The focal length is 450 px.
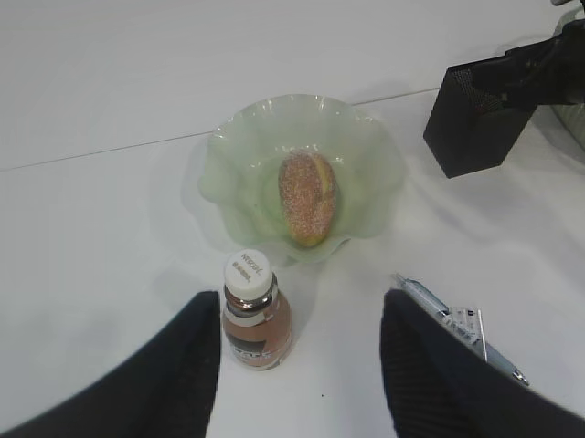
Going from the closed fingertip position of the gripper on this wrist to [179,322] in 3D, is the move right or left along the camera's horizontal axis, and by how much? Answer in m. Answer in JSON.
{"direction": "left", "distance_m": 0.027}

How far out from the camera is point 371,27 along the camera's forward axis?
2.289ft

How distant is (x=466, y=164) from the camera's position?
522 millimetres

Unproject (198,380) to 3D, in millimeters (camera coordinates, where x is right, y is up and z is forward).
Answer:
(-20, -38, 97)

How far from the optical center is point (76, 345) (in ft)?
1.422

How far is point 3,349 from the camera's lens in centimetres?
43.2

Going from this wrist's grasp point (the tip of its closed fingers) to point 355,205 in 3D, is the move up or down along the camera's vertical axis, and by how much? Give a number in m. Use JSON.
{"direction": "up", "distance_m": 0.030}

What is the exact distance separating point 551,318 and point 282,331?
0.273m

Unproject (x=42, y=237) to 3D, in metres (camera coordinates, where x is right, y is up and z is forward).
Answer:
(-0.276, -0.037, 0.499)

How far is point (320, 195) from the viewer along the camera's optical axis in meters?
0.458

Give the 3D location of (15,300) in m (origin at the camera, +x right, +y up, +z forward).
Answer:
(-0.282, -0.098, 0.459)

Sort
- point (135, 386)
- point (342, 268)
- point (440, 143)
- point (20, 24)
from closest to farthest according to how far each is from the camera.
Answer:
point (135, 386) → point (342, 268) → point (440, 143) → point (20, 24)

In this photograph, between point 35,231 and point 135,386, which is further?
point 35,231

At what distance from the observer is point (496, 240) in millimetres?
491

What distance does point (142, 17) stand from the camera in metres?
0.713

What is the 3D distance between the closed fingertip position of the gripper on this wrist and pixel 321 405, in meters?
0.318

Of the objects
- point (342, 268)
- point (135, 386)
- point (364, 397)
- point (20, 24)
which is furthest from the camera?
point (20, 24)

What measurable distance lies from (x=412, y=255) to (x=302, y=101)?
0.221 meters

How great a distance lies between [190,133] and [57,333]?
0.906ft

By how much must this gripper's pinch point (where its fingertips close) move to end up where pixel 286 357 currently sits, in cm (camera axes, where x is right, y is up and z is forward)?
(-0.9, -11.2, 30.3)

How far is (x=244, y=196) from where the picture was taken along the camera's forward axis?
0.521 metres

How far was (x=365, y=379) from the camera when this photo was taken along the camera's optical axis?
0.413 metres

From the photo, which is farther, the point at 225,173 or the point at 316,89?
the point at 316,89

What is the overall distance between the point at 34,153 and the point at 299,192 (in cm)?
35.0

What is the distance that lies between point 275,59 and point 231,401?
0.465m

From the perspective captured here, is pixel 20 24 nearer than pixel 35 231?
No

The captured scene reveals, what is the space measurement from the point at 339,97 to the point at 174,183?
0.825 feet
